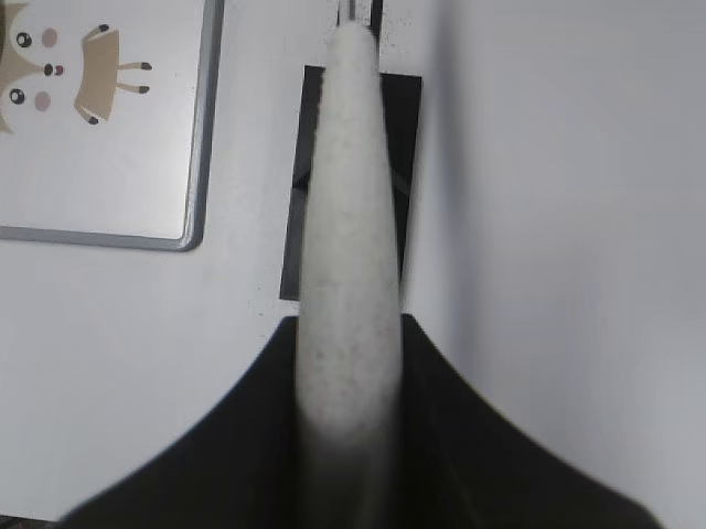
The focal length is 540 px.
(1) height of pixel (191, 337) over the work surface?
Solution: 0 mm
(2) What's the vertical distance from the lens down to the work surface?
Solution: 359 mm
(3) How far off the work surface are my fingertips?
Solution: 238 mm
